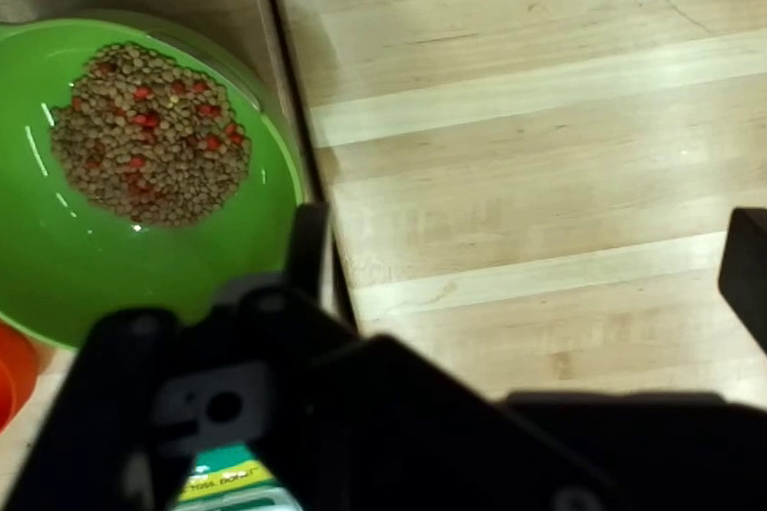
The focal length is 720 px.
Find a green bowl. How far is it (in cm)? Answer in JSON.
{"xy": [54, 261], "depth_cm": 40.7}
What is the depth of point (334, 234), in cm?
46.0
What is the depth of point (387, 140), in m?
0.433
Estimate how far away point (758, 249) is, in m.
0.147
